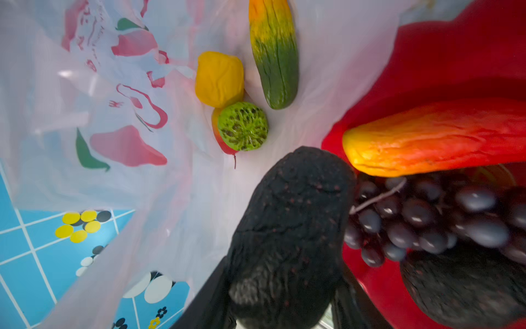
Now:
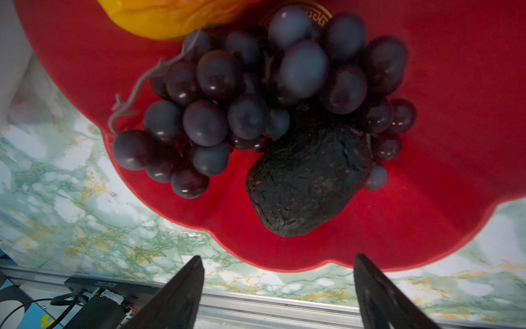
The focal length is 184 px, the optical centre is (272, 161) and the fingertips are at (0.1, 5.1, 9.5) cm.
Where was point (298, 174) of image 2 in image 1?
[462, 284]
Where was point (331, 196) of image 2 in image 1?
[496, 314]
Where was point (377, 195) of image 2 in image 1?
out of view
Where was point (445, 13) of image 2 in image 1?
out of view
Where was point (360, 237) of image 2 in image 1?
out of view
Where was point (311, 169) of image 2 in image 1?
[477, 286]
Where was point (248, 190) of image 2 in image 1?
[405, 271]
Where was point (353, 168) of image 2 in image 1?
[522, 304]
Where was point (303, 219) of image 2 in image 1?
[464, 319]
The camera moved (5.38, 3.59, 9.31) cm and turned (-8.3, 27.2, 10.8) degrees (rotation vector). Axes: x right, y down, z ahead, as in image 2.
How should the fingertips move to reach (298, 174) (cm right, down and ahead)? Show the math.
Same point in image 1: (462, 284)
Lens distortion: small
Without the rotation = (462, 284) rotated by (8.3, -27.2, -10.8) degrees = (339, 203)
Disparity in x = 339 - 298 = 41 px
Pixels from centre = 339 - 272 = 67 px
Depth = (focal length * move right - pixels from centre * move ahead) / disparity = (184 * 5.38 - 67 * 9.31) / 41 = (989.92 - 623.77) / 41 = 366.15 / 41 = 8.9 cm
Right of the camera = (x - centre x) * depth / focal length = (298 - 272) * 8.9 / 184 = 1.3 cm
Down from the camera = (y - centre y) * depth / focal length = (174 - 161) * 8.9 / 184 = 0.6 cm
From the fingertips = (right, down, depth) - fingertips = (1.3, 0.6, 8.9) - (0.1, 5.1, 9.5) = (1.2, -4.5, -0.6) cm
Is that point where the fingertips would close? no
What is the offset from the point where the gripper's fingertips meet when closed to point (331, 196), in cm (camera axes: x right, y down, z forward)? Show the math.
Same point in image 1: (496, 314)
Lens distortion: small
Without the rotation = (496, 314) rotated by (8.3, -27.2, -10.8) degrees = (356, 214)
Disparity in x = 356 - 331 = 25 px
Pixels from centre = 356 - 272 = 84 px
Depth = (focal length * move right - pixels from centre * move ahead) / disparity = (184 * 5.38 - 84 * 9.31) / 25 = (989.92 - 782.04) / 25 = 207.88 / 25 = 8.3 cm
Right of the camera = (x - centre x) * depth / focal length = (331 - 272) * 8.3 / 184 = 2.7 cm
Down from the camera = (y - centre y) * depth / focal length = (196 - 161) * 8.3 / 184 = 1.6 cm
From the fingertips = (right, down, depth) - fingertips = (2.7, 1.6, 8.3) - (0.1, 5.1, 9.5) = (2.6, -3.5, -1.2) cm
Is that point where the fingertips would close? no
